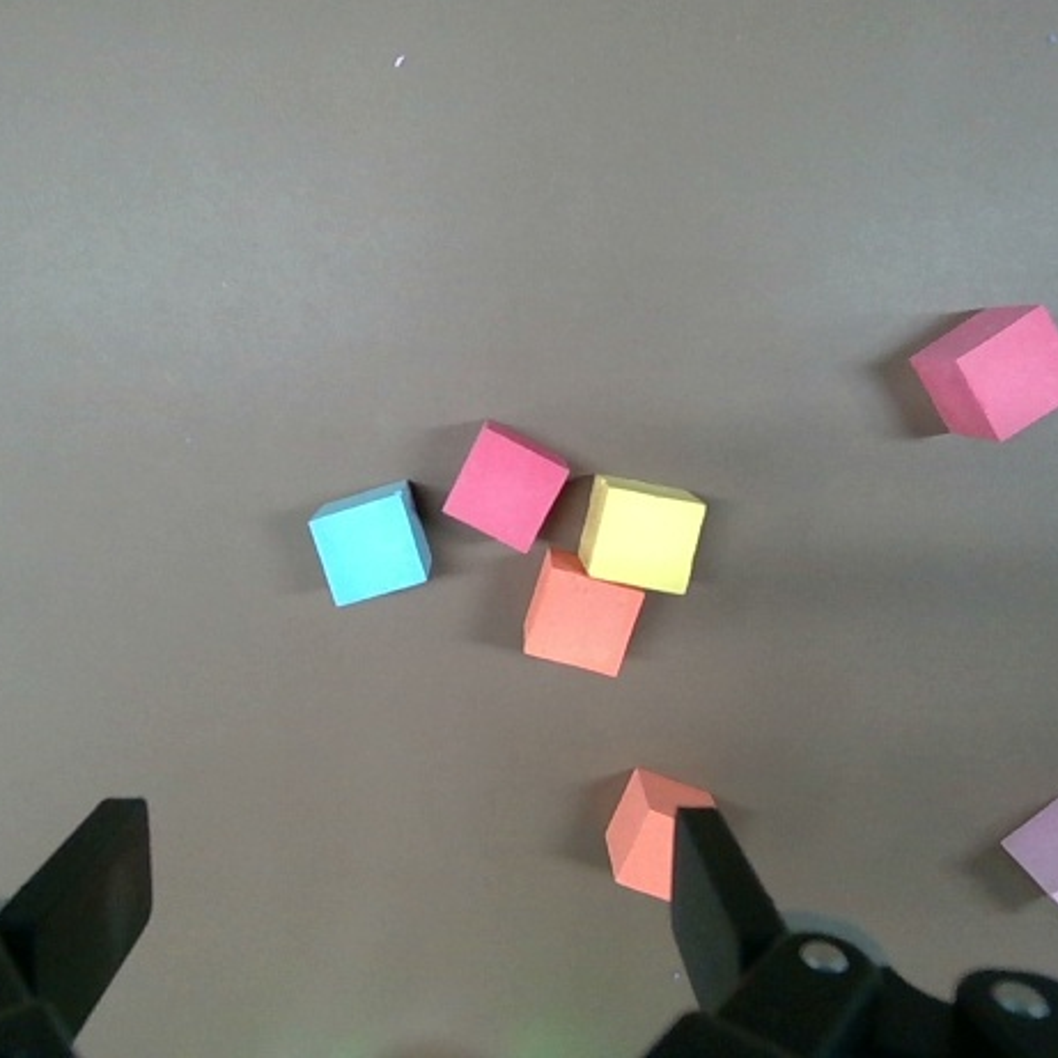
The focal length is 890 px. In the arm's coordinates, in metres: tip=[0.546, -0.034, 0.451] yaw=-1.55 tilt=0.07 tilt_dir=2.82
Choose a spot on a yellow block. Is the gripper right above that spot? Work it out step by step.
Yellow block: pixel (641, 529)
Where the gripper would land: (467, 516)
Gap right in the picture ≈ 0.108 m
Gap up in the picture ≈ -0.010 m
Picture right, in the arm's axes = (cos(yaw), sin(yaw)) = (cos(-1.55), sin(-1.55)) = (0.021, -1.000)
Picture up, in the arm's axes = (-sin(yaw), cos(yaw)) = (1.000, 0.021)
Move = gap right · picture right + gap up · picture up = 0.108 · (0.021, -1.000) + (-0.010) · (1.000, 0.021) = (-0.008, -0.108) m
Goal = tip + move = (0.546, -0.034) + (-0.008, -0.108) = (0.538, -0.142) m
Length of the move = √((-0.008)² + (-0.108)²) = 0.108 m
Lined up (within 0.02 m)? 0.108 ≥ 0.02, so no
